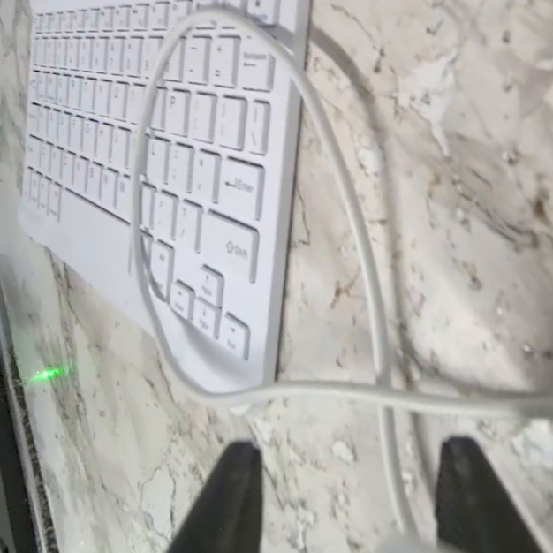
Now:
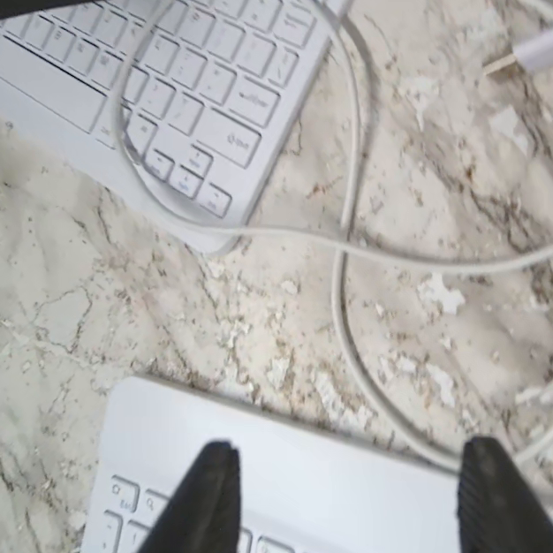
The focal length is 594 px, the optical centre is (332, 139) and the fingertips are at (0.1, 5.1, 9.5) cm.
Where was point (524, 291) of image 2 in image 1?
out of view
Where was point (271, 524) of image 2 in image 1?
out of view
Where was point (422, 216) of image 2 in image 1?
[486, 307]
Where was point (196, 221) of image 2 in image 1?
[218, 374]
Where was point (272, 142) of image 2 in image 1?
[271, 237]
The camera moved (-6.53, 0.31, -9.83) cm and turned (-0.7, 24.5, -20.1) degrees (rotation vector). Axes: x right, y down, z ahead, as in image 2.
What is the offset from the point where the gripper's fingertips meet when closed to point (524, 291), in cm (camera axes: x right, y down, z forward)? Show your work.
In image 1: out of view, so can't triangulate
Depth ≈ 20.0 cm
Right of the camera ≈ 6.5 cm
Down from the camera ≈ 4.8 cm
Offset = (right, down, depth) − fingertips = (6.5, 4.8, 20.0) − (0.1, 5.1, 9.5) = (6.4, -0.3, 10.5) cm
Is that point where the fingertips would close? no
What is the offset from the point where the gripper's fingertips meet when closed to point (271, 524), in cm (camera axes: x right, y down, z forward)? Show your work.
In image 1: out of view, so can't triangulate
Depth ≈ 21.0 cm
Right of the camera ≈ -2.2 cm
Down from the camera ≈ 12.7 cm
Offset = (right, down, depth) − fingertips = (-2.2, 12.7, 21.0) − (0.1, 5.1, 9.5) = (-2.3, 7.6, 11.5) cm
Is that point where the fingertips would close? no
